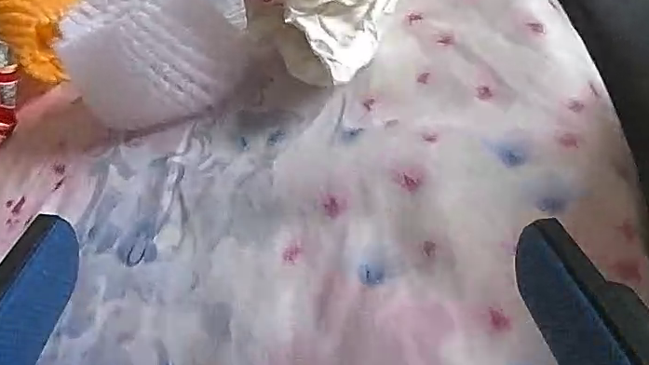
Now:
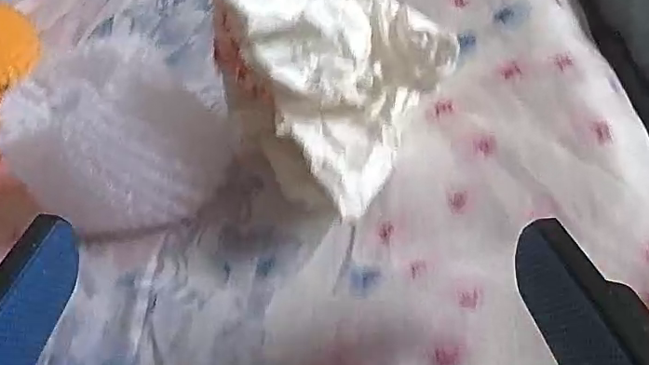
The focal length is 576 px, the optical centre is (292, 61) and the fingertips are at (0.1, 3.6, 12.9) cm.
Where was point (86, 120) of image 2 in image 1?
[137, 21]
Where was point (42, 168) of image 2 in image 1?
[97, 63]
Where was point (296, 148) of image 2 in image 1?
[300, 33]
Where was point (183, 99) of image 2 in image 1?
[214, 13]
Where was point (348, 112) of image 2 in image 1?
[340, 12]
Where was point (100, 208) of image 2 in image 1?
[142, 99]
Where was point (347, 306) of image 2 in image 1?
[338, 153]
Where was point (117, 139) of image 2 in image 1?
[162, 34]
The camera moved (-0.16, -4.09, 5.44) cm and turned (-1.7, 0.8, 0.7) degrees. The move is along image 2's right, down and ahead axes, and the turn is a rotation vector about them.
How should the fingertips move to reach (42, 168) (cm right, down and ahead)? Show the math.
Match in image 1: (97, 63)
Lens distortion: significant, but it mostly cancels in the depth
Corrected for the turn = (97, 63) rotated by (1.7, -0.8, -0.7) degrees = (88, 48)
Disparity in y = 48 - 168 = -120 px
Pixels from centre = 48 - 61 = -13 px
Depth = (focal length · move down - pixels from centre · move ahead) / disparity = (576 · (-4.09) - (-13) · 5.44) / (-120) = (-2355.84 - (-70.72)) / (-120) = -2285.12 / (-120) = 19.0 cm
Right of the camera ≈ -9.0 cm
Down from the camera ≈ 3.9 cm
From the fingertips = (right, down, depth) - fingertips = (-9.0, 3.9, 19.0) - (0.1, 3.6, 12.9) = (-9.1, 0.3, 6.1) cm
Between the fingers? no
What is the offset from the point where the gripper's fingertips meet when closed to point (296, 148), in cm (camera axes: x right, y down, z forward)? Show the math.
Match in image 1: (300, 33)
Lens distortion: small
Corrected for the turn = (300, 33) rotated by (1.7, -0.8, -0.7) degrees = (292, 16)
Disparity in y = 16 - 148 = -132 px
Pixels from centre = 16 - 61 = -45 px
Depth = (focal length · move down - pixels from centre · move ahead) / disparity = (576 · (-4.09) - (-45) · 5.44) / (-132) = (-2355.84 - (-244.8)) / (-132) = -2111.04 / (-132) = 16.0 cm
Right of the camera = (x - centre x) · depth / focal length = (296 - 292) · 16.0 / 576 = 0.1 cm
Down from the camera = (y - centre y) · depth / focal length = (148 - 61) · 16.0 / 576 = 2.4 cm
From the fingertips = (right, down, depth) - fingertips = (0.1, 2.4, 16.0) - (0.1, 3.6, 12.9) = (0.0, -1.2, 3.1) cm
Between the fingers? no
